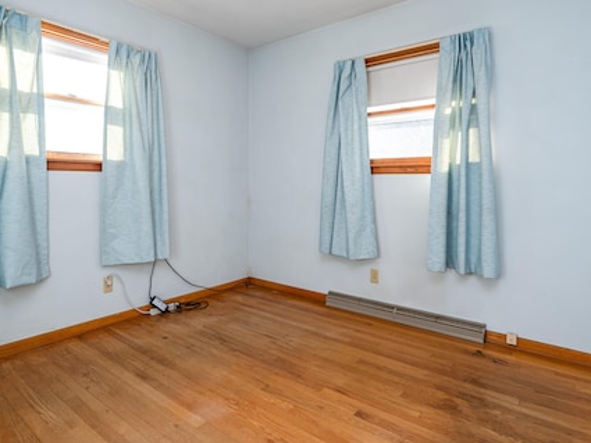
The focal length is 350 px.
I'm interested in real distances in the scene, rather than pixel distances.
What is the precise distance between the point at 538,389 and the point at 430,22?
2475 millimetres

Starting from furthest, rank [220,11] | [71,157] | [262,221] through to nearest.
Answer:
[262,221], [220,11], [71,157]

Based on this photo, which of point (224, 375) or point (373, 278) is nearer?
point (224, 375)

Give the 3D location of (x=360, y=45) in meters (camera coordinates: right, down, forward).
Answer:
(0.55, -1.52, 2.93)

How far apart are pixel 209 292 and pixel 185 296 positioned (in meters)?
0.27

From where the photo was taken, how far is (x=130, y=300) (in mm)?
2791

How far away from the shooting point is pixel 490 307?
8.42ft

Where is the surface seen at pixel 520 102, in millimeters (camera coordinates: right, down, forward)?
(1472, -799, 2349)

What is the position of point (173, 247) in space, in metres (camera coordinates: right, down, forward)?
(-1.12, 0.23, 3.11)

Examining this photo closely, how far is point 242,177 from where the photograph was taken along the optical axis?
3.73m

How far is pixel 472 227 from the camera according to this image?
99.1 inches

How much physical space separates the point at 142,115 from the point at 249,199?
148 cm

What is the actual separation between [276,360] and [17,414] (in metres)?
1.32

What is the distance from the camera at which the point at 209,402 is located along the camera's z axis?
1774 mm

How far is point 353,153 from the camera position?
2957 mm

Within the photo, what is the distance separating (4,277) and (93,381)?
0.84 meters

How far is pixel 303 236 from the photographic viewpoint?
344cm

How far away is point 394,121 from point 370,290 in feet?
4.72

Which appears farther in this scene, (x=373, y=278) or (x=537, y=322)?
(x=373, y=278)

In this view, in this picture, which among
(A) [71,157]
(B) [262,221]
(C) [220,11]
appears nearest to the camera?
(A) [71,157]

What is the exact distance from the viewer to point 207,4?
2.67 m

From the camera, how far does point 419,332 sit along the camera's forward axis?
2714 millimetres
